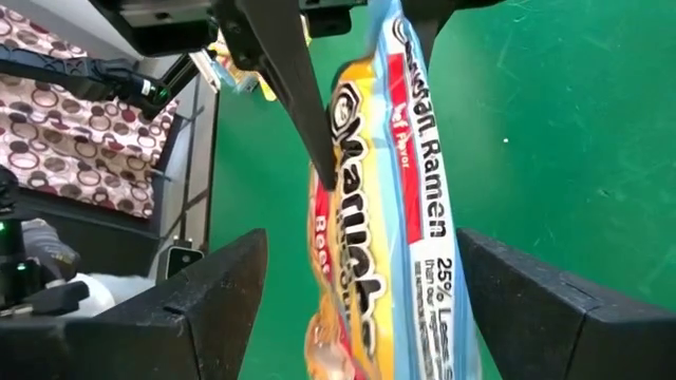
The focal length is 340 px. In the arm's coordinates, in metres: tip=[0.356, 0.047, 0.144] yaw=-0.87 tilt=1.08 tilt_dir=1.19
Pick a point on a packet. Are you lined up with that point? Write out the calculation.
Packet: at (386, 181)
Where the gripper would land if it went straight down: (368, 247)
Error right in the image ≈ 0.016 m
Error up in the image ≈ 0.013 m
Image right, in the arm's axes = (cos(yaw), sin(yaw)) = (cos(-0.87), sin(-0.87)) = (0.645, -0.764)
Image up, in the arm's axes = (-sin(yaw), cos(yaw)) = (0.764, 0.645)
Move = error right * image right + error up * image up = 0.016 * (0.645, -0.764) + 0.013 * (0.764, 0.645) = (0.020, -0.004) m
Goal = tip + move = (0.356, 0.047) + (0.020, -0.004) = (0.376, 0.043) m
Distance to move = sqrt(0.020^2 + (-0.004)^2) = 0.02040 m
Lined up (within 0.02 m)? 0.02040 >= 0.02, so no
